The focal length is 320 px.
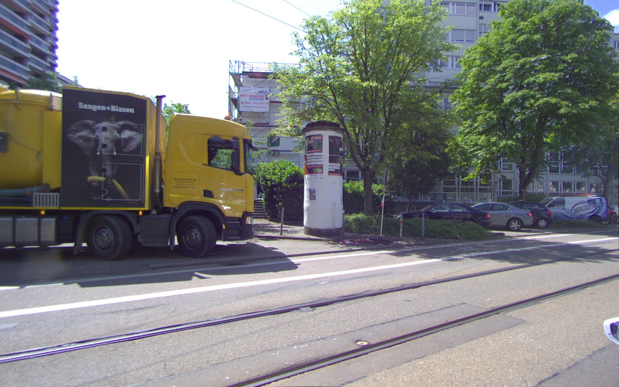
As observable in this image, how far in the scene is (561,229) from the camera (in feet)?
54.5

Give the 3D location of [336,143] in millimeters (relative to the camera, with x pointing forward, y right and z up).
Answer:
(12132, 924, 1908)

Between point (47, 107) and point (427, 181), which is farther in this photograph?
point (427, 181)

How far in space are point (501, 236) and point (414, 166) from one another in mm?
8238

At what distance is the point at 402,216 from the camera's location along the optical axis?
13.9 m

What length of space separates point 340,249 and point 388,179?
12448 millimetres

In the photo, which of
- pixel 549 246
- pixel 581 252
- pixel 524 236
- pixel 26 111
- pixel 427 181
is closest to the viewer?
pixel 26 111

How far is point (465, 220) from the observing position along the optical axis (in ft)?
45.9

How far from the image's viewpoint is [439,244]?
1042cm

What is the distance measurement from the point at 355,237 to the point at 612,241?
9.53 meters

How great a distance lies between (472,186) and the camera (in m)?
30.8

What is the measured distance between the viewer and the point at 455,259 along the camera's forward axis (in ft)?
25.5

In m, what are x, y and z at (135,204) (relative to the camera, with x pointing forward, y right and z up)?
(7.53, -4.19, -0.20)

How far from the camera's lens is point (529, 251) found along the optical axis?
910 centimetres

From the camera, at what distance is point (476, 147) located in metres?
20.8

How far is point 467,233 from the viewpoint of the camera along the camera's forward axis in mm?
13009

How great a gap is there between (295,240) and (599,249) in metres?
9.44

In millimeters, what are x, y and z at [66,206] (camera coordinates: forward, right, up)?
(7204, -5577, -234)

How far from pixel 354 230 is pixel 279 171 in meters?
6.21

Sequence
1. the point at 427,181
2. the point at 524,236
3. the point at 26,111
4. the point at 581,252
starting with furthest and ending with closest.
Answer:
the point at 427,181
the point at 524,236
the point at 581,252
the point at 26,111

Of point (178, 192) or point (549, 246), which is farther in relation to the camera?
point (549, 246)

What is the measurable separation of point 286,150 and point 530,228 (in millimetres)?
18341

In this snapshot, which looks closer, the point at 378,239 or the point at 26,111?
the point at 26,111
